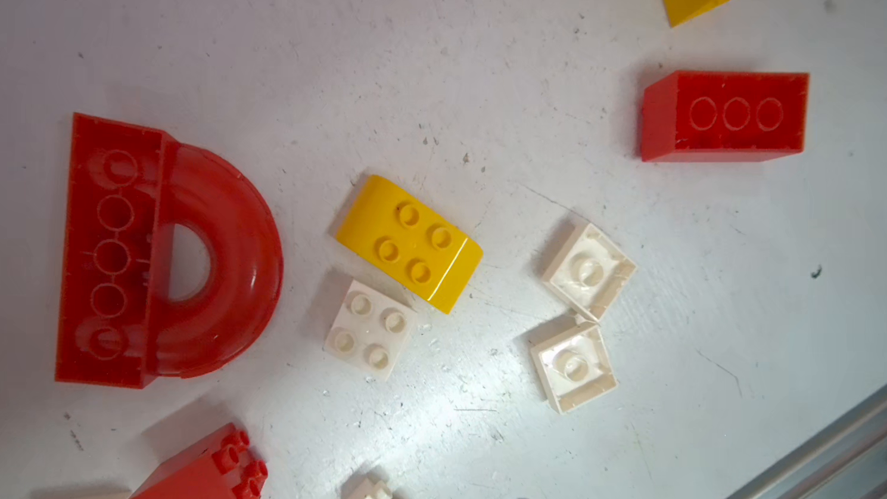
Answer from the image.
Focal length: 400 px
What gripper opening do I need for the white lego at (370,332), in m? 0.031 m
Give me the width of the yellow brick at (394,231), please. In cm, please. 3.1 cm
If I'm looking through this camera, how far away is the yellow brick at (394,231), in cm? 16.6 cm
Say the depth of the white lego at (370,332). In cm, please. 16.9 cm
